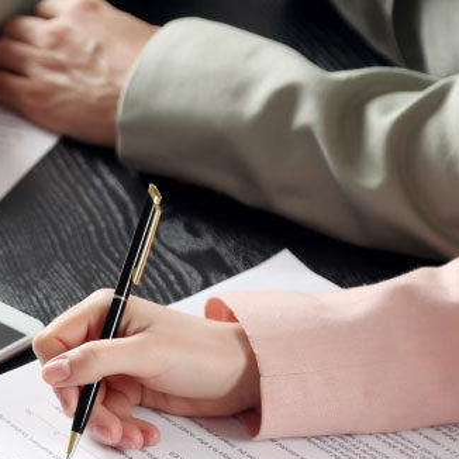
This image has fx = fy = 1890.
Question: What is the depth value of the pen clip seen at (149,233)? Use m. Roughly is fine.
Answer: 0.81 meters

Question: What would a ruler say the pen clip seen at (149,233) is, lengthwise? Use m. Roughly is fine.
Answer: 0.04 meters

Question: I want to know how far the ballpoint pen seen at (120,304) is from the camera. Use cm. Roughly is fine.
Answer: 81 centimeters

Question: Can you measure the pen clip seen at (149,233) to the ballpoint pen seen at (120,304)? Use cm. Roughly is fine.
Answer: 3 centimeters

